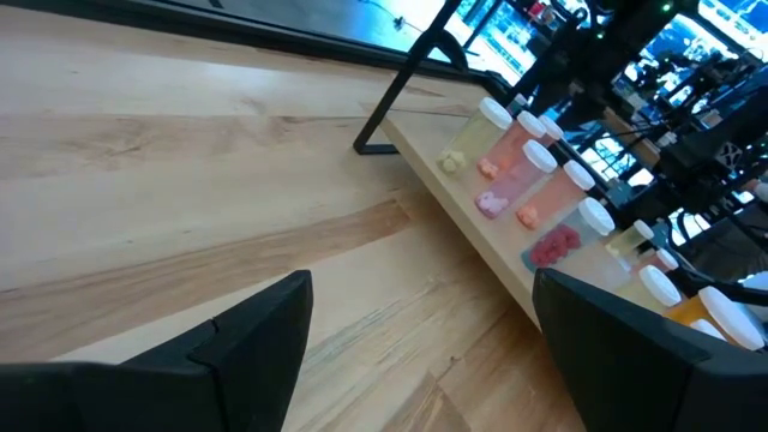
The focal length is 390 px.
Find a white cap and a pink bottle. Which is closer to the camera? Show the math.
White cap: pixel (654, 280), depth ≈ 23.9 cm
Pink bottle: pixel (537, 163), depth ≈ 26.8 cm
Depths: 23.9 < 26.8
Closer to the camera: white cap
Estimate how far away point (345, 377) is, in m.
0.199
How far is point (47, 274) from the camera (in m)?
0.157
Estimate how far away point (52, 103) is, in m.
0.206
